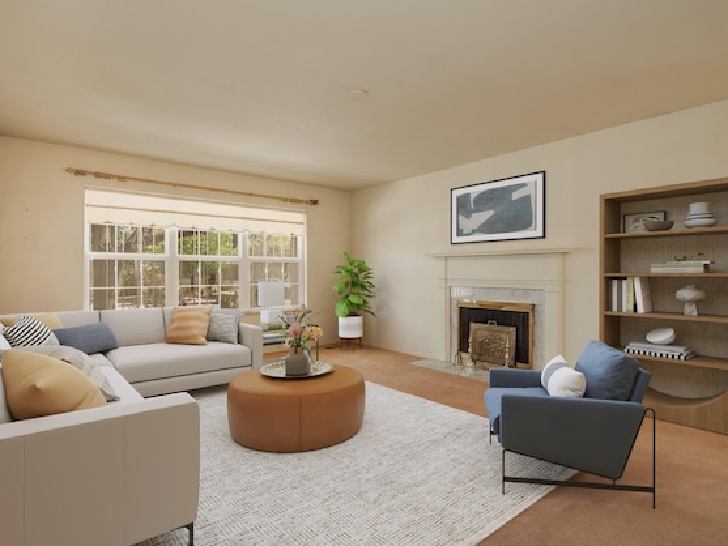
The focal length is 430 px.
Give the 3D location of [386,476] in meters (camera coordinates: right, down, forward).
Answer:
(0.14, 1.24, 2.60)

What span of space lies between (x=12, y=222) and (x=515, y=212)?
556cm

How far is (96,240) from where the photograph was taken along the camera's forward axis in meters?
5.26

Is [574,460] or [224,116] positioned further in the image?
[224,116]

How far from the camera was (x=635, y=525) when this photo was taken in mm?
2044

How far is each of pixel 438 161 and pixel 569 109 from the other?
1.96 m

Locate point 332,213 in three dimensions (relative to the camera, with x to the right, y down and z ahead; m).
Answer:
(-0.52, -1.01, 7.25)

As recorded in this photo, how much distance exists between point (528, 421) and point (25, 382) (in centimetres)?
245

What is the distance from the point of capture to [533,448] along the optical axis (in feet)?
7.78

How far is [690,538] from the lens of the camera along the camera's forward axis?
1933 mm

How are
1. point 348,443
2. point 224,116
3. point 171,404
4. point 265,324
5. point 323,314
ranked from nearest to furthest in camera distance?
1. point 171,404
2. point 348,443
3. point 224,116
4. point 265,324
5. point 323,314

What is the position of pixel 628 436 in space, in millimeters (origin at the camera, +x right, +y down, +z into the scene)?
(1398, 867, 2193)

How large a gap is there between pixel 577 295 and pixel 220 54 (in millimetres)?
3985

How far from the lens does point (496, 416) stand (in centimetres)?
258

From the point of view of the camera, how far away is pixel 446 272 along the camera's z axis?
5.82 metres

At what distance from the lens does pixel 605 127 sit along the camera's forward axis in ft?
13.5

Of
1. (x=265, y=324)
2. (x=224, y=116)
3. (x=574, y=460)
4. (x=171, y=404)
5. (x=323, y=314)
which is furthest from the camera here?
(x=323, y=314)

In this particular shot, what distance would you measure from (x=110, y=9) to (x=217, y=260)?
157 inches

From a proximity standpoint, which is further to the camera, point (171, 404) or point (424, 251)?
point (424, 251)

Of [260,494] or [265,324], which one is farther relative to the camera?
[265,324]

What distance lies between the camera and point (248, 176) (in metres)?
6.29

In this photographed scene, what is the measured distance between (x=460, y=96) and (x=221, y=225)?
3938 mm

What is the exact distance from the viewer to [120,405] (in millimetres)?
1911
